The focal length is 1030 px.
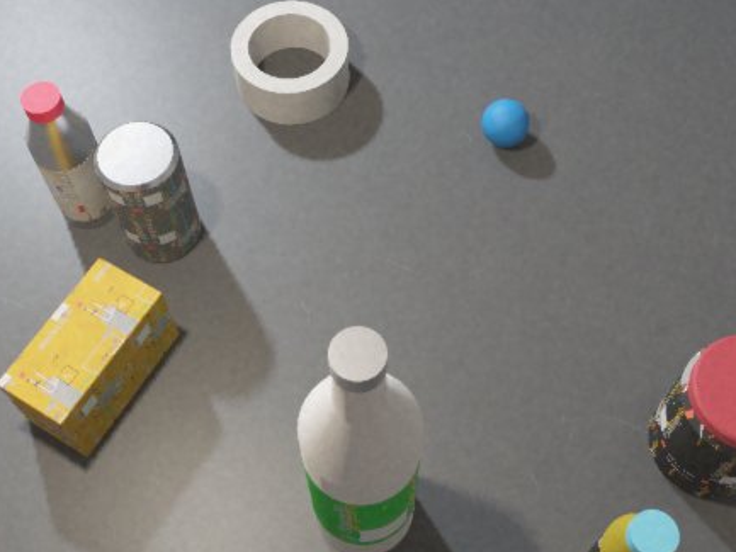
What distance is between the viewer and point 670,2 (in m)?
1.015

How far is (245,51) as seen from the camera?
36.59 inches

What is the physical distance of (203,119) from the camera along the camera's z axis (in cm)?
95.4

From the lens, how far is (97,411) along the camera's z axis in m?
0.784

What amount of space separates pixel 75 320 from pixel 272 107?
0.278m

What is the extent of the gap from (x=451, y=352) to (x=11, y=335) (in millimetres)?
366

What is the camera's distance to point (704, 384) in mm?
702

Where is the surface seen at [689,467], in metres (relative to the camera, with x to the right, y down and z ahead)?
(0.233, 0.139, 0.751)

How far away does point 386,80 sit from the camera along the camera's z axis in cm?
97.3

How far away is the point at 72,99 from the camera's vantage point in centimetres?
96.6

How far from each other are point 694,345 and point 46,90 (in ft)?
1.814

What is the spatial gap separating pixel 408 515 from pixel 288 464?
0.117m

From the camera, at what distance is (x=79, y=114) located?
0.810m

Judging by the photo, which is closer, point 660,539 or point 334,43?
point 660,539

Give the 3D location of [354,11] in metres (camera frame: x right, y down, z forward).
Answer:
(-0.014, -0.263, 1.012)
